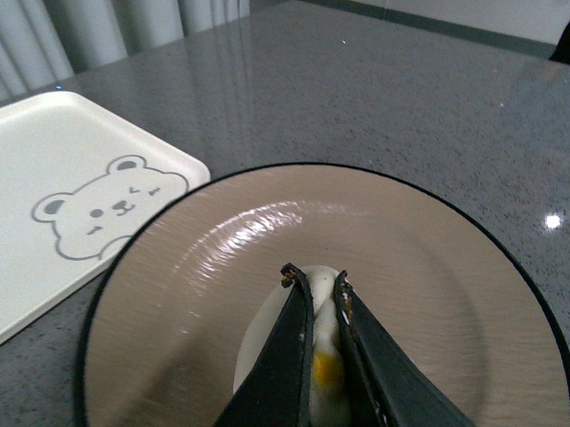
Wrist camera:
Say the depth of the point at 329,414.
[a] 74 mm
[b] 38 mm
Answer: a
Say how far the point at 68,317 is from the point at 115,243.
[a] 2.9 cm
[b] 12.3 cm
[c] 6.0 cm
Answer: c
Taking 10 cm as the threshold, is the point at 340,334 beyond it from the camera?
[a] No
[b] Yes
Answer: a
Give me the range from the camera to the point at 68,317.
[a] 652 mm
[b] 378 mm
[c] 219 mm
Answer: c
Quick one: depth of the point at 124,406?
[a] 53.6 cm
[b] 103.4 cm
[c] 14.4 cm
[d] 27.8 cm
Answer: c
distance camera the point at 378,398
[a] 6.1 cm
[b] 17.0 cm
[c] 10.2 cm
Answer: a
